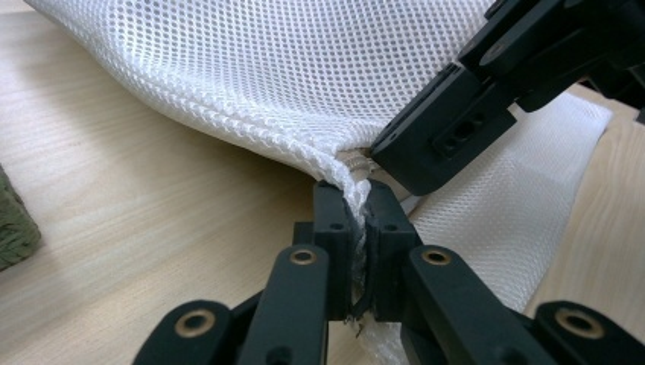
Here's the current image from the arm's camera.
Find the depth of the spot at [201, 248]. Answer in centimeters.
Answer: 16.3 cm
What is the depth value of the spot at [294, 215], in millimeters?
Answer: 188 mm
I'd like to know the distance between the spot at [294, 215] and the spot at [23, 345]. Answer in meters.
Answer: 0.123 m
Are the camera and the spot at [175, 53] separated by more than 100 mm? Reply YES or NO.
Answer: YES
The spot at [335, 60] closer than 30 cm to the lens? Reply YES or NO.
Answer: YES
